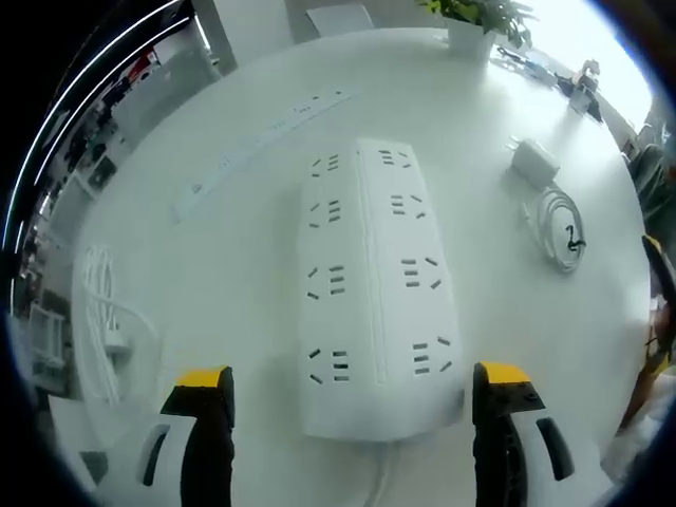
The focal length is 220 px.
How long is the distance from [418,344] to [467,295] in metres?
0.061

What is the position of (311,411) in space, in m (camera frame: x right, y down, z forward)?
(-0.018, 0.070, 0.091)

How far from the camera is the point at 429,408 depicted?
90 mm

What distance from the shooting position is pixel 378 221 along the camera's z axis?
0.420ft

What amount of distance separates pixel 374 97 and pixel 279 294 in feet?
0.906

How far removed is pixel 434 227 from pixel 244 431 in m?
0.187

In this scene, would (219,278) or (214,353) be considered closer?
(214,353)

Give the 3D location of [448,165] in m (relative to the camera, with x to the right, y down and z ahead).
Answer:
(0.094, -0.093, 0.178)

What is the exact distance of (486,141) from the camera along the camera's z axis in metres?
0.191

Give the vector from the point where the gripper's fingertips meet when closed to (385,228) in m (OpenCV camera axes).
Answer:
(0.024, -0.072, 0.002)

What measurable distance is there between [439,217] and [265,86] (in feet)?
1.402

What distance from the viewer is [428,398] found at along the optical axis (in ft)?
0.302

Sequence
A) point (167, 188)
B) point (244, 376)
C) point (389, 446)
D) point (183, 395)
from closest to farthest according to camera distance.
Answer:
1. point (183, 395)
2. point (389, 446)
3. point (244, 376)
4. point (167, 188)

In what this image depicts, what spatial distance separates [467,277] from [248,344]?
0.518 ft

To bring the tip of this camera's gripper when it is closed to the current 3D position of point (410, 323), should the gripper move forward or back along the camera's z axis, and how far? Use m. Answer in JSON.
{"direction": "back", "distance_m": 0.022}

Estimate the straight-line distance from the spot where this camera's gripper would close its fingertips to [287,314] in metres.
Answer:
0.045

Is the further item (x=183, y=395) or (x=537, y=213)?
(x=537, y=213)

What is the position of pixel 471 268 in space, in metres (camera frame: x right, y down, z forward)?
(0.087, 0.002, 0.140)

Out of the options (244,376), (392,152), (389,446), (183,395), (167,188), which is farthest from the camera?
(167,188)

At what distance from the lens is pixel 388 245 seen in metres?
0.122

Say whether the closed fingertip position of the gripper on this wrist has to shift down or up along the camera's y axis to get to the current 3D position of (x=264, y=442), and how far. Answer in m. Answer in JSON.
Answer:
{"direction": "down", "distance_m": 0.070}

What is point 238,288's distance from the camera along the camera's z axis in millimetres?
154

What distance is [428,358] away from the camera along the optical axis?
0.320ft

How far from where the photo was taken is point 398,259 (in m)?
0.118

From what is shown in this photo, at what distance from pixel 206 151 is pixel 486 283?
14.24 inches

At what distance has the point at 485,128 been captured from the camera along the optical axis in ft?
0.658

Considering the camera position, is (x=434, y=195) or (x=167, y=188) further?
(x=167, y=188)
